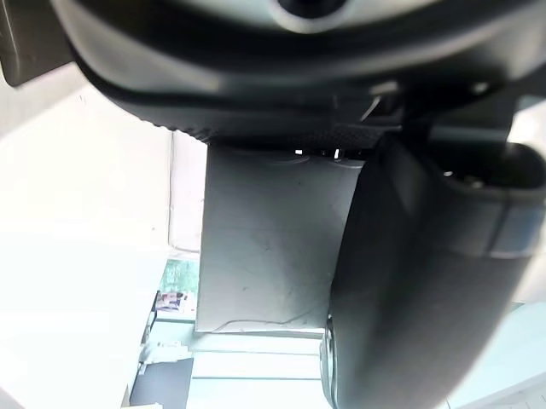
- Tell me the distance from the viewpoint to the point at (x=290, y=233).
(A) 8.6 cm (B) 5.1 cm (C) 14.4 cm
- A
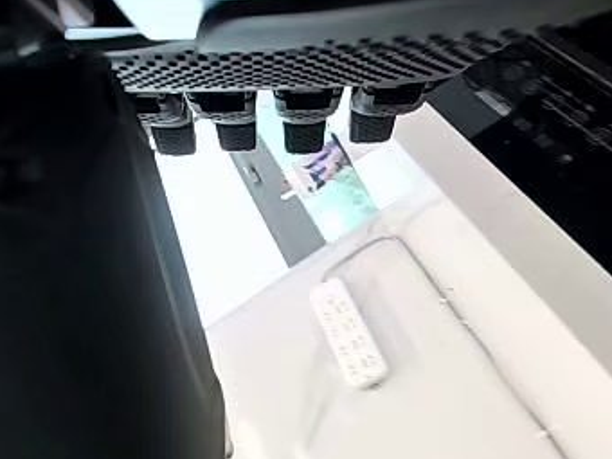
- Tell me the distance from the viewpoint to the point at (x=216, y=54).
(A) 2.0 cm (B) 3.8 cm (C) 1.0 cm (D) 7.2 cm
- D
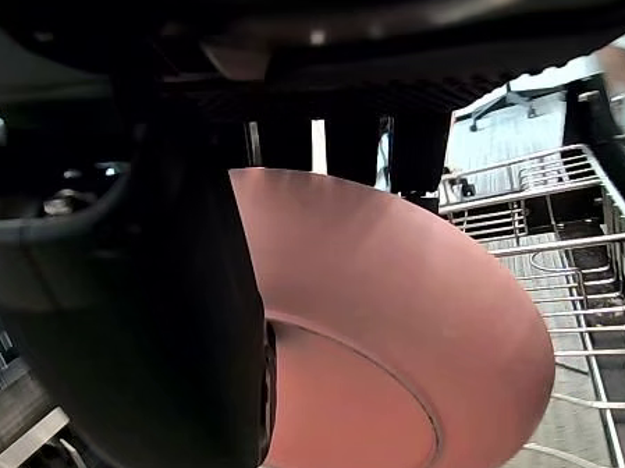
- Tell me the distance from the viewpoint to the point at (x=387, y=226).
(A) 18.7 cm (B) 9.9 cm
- B
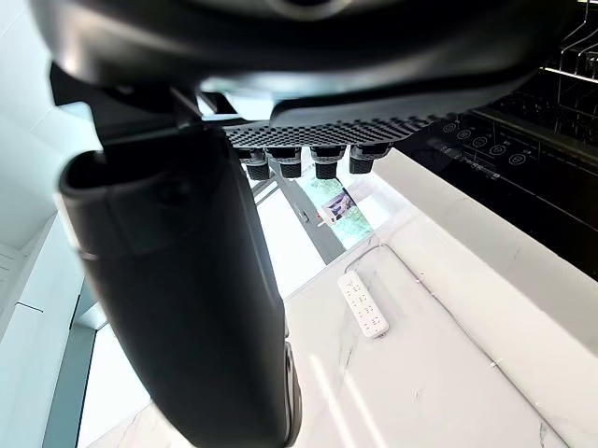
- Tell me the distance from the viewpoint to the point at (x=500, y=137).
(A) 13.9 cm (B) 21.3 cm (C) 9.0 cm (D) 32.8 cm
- D
